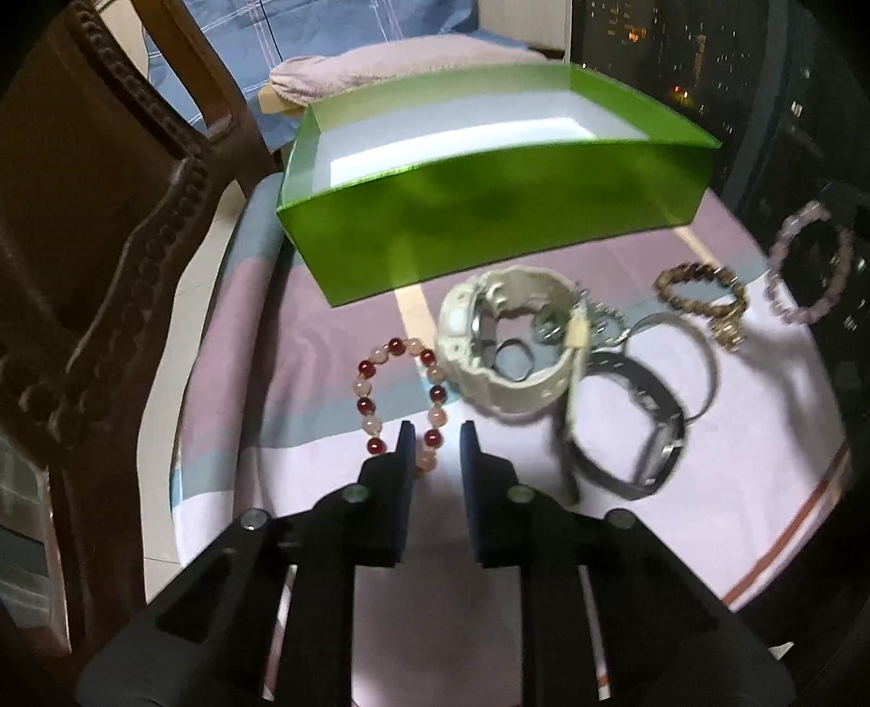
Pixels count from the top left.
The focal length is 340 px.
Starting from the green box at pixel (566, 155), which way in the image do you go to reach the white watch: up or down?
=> down
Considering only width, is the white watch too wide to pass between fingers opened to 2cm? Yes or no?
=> Yes.
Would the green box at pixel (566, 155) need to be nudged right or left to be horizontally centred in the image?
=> left
